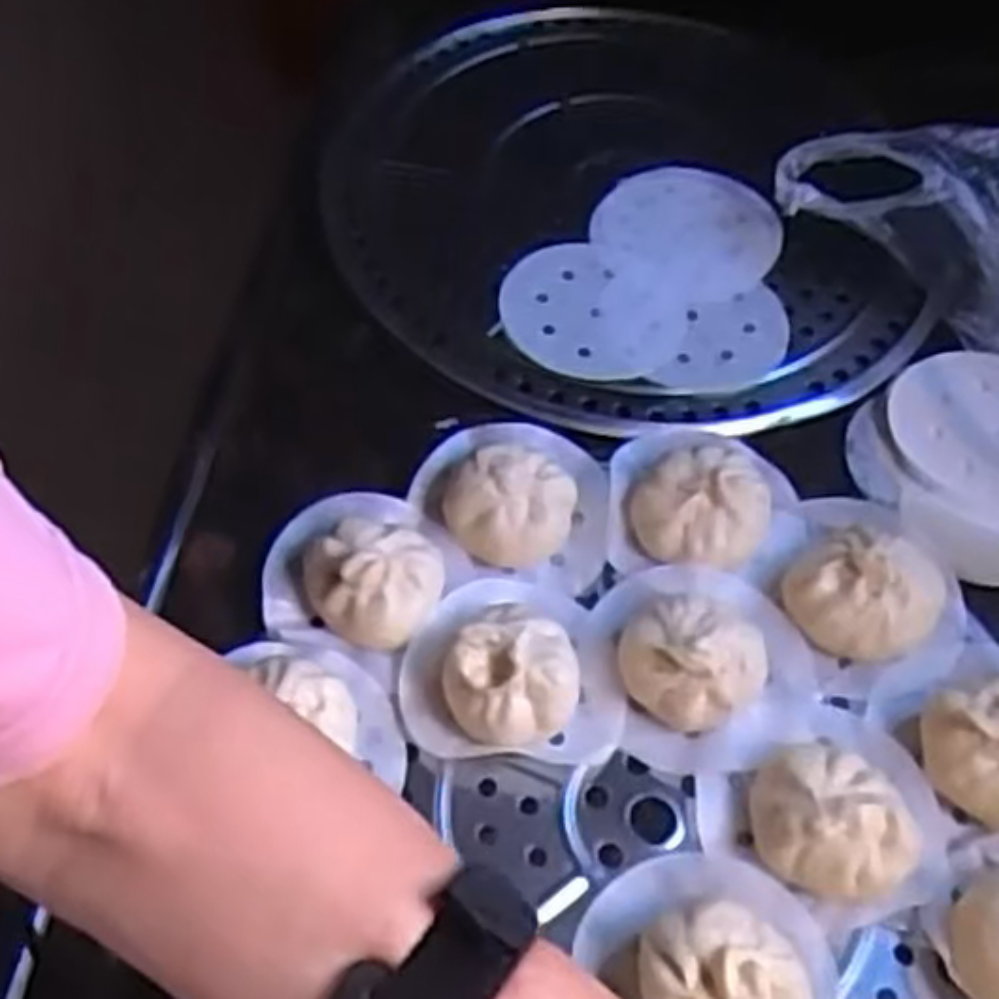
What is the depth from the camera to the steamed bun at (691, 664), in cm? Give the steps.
Opposite edges: (616, 664), (768, 664)
Actual size across the view ≈ 6.5 cm
Size in the image = 768 - 616 = 152 px
Focal length ≈ 1230 px
Distance = focal length * actual size / size in the image = 1230 * 6.5 / 152 = 52.6 cm
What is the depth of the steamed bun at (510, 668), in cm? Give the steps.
Opposite edges: (512, 605), (512, 749)
Actual size across the view ≈ 6.1 cm
Size in the image = 749 - 605 = 144 px
Distance = focal length * actual size / size in the image = 1230 * 6.1 / 144 = 52.1 cm
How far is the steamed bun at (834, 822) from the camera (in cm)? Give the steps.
Opposite edges: (747, 828), (920, 830)
Actual size across the view ≈ 6.8 cm
Size in the image = sqrt((920 - 747)^2 + (830 - 828)^2) = 173 px
Distance = focal length * actual size / size in the image = 1230 * 6.8 / 173 = 48.3 cm
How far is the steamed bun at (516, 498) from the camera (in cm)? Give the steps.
Opposite edges: (439, 502), (577, 502)
Actual size across the view ≈ 6.4 cm
Size in the image = 577 - 439 = 138 px
Distance = focal length * actual size / size in the image = 1230 * 6.4 / 138 = 57.0 cm
